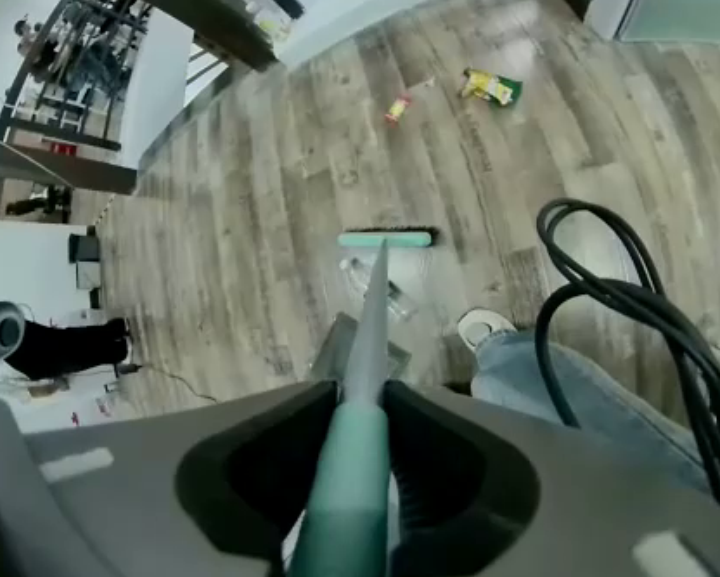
Q: In this picture, how far from the camera is point (x=511, y=227), in centimetres? Roughly is fine. Answer in a sentence.
A: Point (x=511, y=227) lies at roughly 60 cm from the camera.
Q: Find the depth of point (x=229, y=345). [centimetres] Roughly is fine. Answer in a sentence.
A: In camera coordinates, point (x=229, y=345) has a depth of 110 cm.
Q: Point (x=476, y=141) to point (x=229, y=345), how far, in centimetres? Roughly is fine. Answer in a sentence.
A: Measured point to point, point (x=476, y=141) and point (x=229, y=345) are 121 cm apart.
Q: Pick the nearer of point (x=411, y=376) and point (x=476, y=141). Answer in a sentence.
A: When point (x=411, y=376) and point (x=476, y=141) are compared by distance to the camera, the closer is point (x=476, y=141).
Q: Next, the distance between point (x=180, y=267) and point (x=533, y=312). [centimetres] Roughly is fine. Answer in a sentence.
A: The straight-line distance between point (x=180, y=267) and point (x=533, y=312) is 154 cm.
Q: Point (x=198, y=286) — depth, in centimetres? Roughly is fine. Answer in a sentence.
A: The range from the camera to point (x=198, y=286) is 117 cm.
